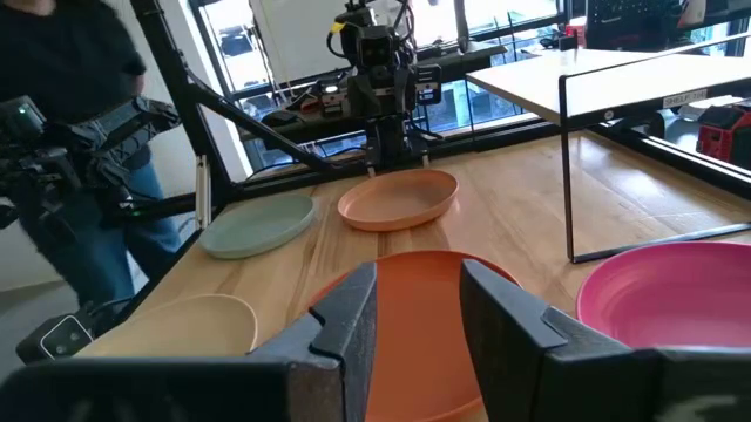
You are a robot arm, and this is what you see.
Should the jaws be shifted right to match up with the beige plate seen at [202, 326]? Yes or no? No.
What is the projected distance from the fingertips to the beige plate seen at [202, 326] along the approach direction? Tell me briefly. 247 mm more.
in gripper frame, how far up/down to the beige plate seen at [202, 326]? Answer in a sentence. Go 207 mm down.
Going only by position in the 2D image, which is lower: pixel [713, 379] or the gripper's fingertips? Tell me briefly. In the 2D image, pixel [713, 379] appears lower than the gripper's fingertips.
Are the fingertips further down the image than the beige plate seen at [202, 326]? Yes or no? No.
